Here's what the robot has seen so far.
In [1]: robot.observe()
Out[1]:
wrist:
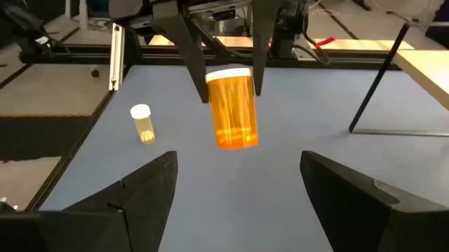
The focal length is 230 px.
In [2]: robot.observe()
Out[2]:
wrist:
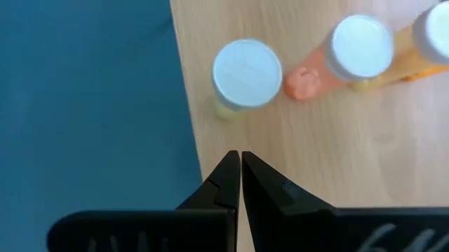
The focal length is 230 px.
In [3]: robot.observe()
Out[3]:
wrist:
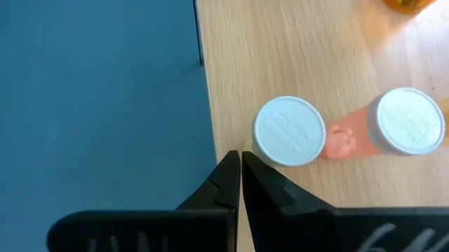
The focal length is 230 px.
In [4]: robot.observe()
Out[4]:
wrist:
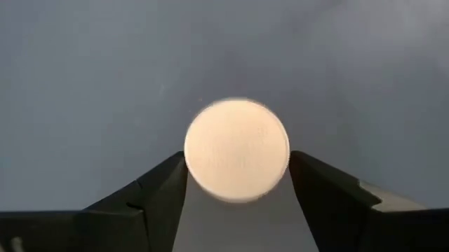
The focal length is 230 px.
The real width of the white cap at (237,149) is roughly 4 centimeters.
